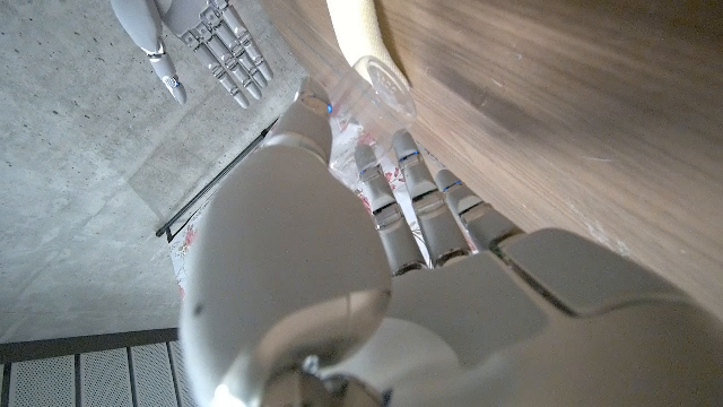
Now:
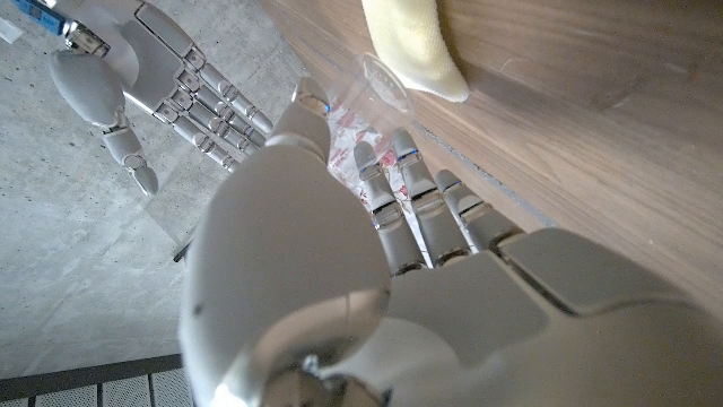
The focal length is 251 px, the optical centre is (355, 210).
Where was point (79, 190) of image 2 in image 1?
[61, 158]
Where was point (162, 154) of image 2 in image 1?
[147, 128]
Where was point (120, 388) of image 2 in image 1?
[98, 359]
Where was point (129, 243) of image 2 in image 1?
[111, 215]
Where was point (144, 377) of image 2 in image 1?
[122, 349]
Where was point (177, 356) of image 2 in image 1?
[158, 333]
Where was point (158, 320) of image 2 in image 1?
[138, 294]
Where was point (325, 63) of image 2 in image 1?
[309, 51]
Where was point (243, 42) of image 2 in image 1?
hidden
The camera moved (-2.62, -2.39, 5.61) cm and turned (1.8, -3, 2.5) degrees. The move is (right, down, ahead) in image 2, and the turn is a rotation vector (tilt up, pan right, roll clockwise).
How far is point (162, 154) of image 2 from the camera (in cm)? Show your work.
In image 1: (147, 128)
Lens distortion: small
Without the rotation = (147, 128) rotated by (-1.8, 3, -2.5) degrees = (167, 148)
Disparity in y = 148 − 154 = -6 px, too small to triangulate
Depth ≈ 77.8 cm
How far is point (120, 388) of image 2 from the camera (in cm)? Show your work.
In image 1: (98, 359)
Lens distortion: small, but non-square pixels can throw off triangulation
Depth ≈ 117.2 cm
